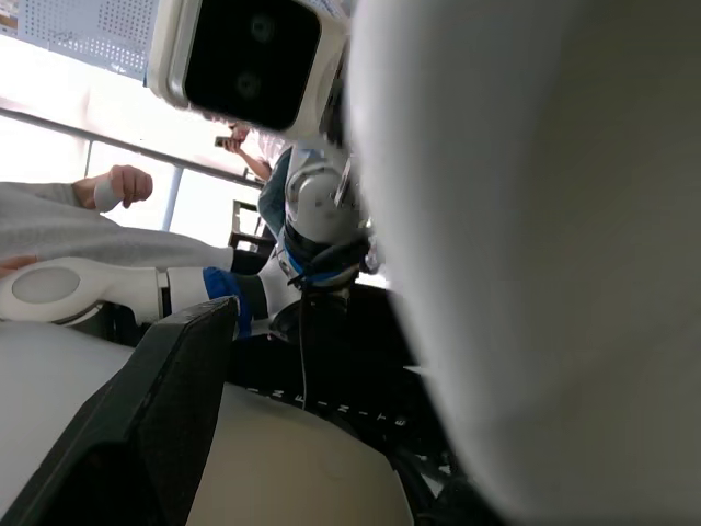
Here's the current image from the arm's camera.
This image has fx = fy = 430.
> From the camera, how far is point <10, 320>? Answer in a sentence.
From the viewpoint of this photo, point <10, 320> is 26.5 cm away.
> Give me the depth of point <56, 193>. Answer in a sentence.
Point <56, 193> has a depth from the camera of 88.8 cm.
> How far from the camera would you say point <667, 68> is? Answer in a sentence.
The distance from the camera to point <667, 68> is 7.6 cm.
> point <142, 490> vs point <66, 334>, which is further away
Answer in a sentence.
As for point <142, 490> and point <66, 334>, the farther away is point <66, 334>.
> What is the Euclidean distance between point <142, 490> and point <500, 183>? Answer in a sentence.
Measured in 3D, the distance from point <142, 490> to point <500, 183> is 8.5 cm.
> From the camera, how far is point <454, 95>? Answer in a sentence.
The depth at point <454, 95> is 9.2 cm.
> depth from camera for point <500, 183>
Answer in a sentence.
Along the camera's viewing axis, point <500, 183> is 9.1 cm out.
